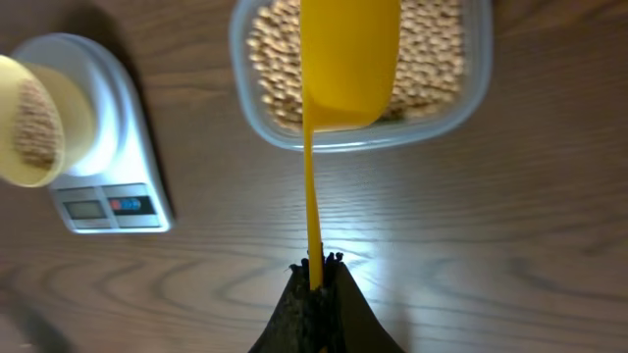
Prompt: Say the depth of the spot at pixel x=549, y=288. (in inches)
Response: 10.7 inches

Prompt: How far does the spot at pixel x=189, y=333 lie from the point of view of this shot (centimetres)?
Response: 41.2 centimetres

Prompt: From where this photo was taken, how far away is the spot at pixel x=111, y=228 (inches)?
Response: 14.9 inches

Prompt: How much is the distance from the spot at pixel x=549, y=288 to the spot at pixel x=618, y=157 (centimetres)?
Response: 12.0 centimetres

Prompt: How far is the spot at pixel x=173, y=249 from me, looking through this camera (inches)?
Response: 15.0 inches

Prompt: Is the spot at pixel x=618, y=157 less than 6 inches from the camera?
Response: No

